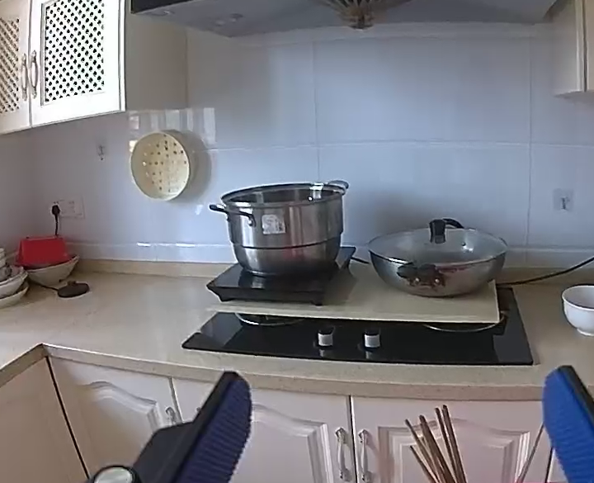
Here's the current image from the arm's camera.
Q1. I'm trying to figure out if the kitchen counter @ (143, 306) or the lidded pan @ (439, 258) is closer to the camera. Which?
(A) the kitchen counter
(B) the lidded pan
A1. (B) the lidded pan

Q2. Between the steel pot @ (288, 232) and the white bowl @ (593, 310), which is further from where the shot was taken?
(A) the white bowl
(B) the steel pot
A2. (B) the steel pot

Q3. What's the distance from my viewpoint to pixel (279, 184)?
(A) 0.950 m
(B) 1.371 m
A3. (B) 1.371 m

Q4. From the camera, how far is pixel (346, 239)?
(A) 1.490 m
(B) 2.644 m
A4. (A) 1.490 m

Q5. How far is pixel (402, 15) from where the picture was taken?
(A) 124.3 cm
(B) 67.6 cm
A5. (A) 124.3 cm

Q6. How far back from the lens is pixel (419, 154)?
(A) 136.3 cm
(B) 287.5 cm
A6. (A) 136.3 cm

